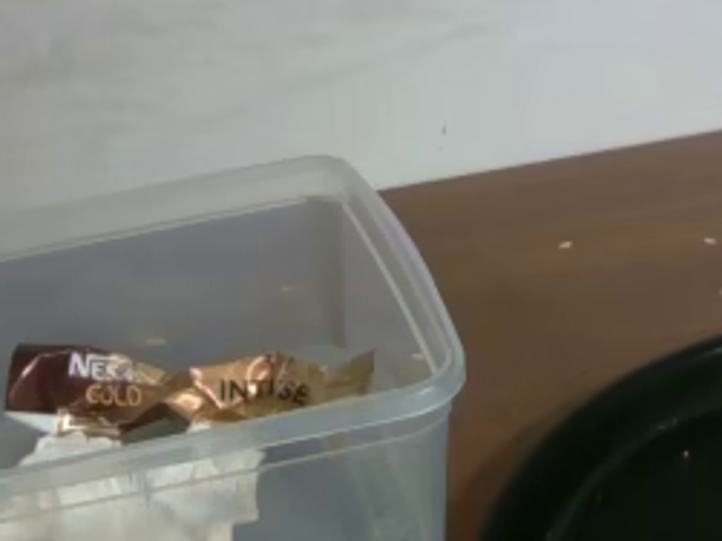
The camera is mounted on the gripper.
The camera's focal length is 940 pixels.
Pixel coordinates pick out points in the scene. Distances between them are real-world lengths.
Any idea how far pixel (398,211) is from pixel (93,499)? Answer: 39.3 centimeters.
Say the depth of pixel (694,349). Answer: 40.1 centimeters.
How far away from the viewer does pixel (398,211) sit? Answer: 60.8 centimeters.
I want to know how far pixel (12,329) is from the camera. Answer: 40.1 centimeters.
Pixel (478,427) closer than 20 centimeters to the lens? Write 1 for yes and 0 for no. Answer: 0
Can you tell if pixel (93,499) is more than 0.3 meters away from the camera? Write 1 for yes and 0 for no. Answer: 0
